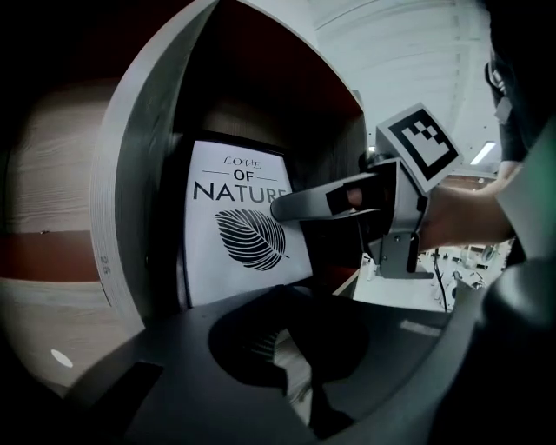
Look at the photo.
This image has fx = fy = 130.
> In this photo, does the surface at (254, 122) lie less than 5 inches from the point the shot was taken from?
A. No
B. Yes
A.
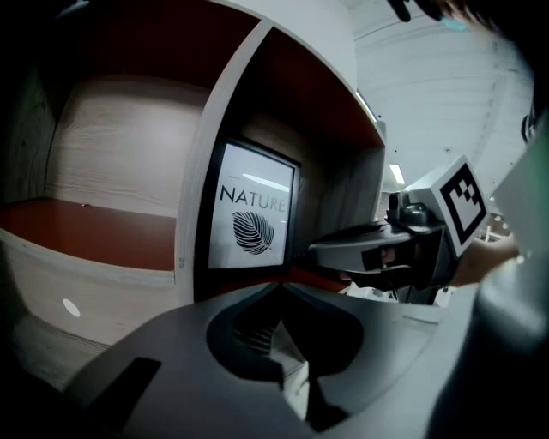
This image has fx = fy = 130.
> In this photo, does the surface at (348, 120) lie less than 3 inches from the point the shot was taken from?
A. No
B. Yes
A.
